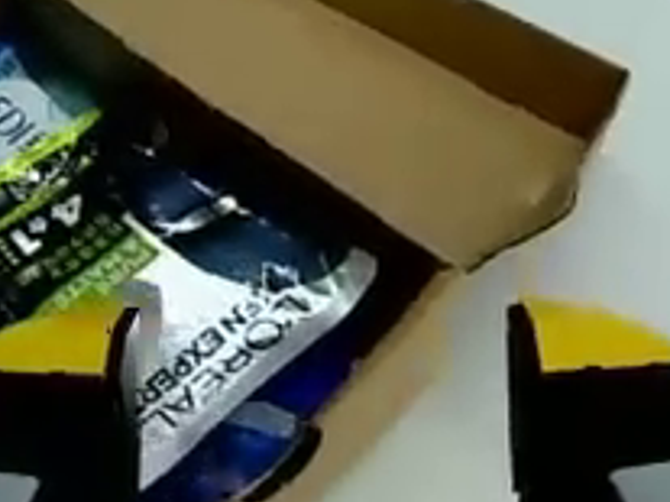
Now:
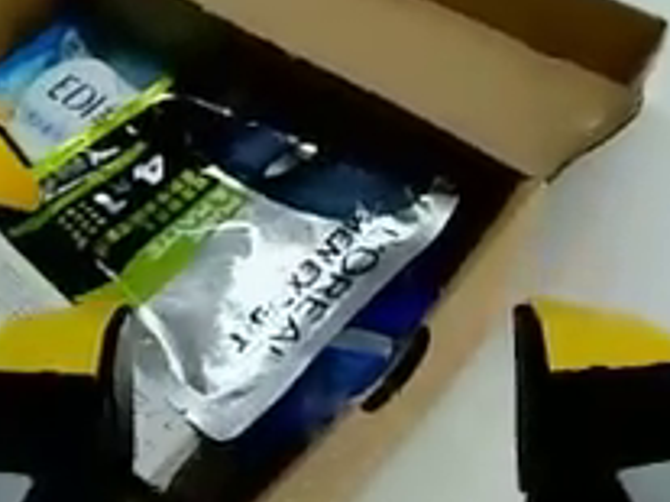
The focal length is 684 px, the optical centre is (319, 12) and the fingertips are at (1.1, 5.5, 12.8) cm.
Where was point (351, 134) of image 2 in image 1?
[271, 191]
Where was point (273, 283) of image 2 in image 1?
[174, 349]
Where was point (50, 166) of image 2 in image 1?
out of view
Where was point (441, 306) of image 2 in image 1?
[350, 388]
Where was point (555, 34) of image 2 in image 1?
[510, 78]
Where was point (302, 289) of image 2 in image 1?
[202, 359]
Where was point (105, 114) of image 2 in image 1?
[32, 143]
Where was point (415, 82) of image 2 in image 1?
[347, 135]
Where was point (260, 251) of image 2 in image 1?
[167, 311]
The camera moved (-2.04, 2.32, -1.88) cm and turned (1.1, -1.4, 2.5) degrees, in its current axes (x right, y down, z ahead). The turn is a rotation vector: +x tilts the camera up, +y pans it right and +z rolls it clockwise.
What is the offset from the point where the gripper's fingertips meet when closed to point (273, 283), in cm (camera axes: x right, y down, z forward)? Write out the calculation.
Same point in image 1: (174, 349)
Lens distortion: too large to triangulate
Estimated depth ≈ 20.9 cm
Right of the camera ≈ -1.5 cm
Down from the camera ≈ 8.8 cm
From the fingertips = (right, down, depth) - fingertips = (-1.5, 8.8, 20.9) - (1.1, 5.5, 12.8) = (-2.6, 3.3, 8.1) cm
Is that point where the fingertips would close? no
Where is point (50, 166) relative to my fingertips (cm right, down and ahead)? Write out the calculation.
Same point in image 1: out of view, so can't triangulate
Estimated depth ≈ 27.7 cm
Right of the camera ≈ -11.8 cm
Down from the camera ≈ 6.8 cm
From the fingertips = (right, down, depth) - fingertips = (-11.8, 6.8, 27.7) - (1.1, 5.5, 12.8) = (-12.9, 1.3, 14.9) cm
Is that point where the fingertips would close? no
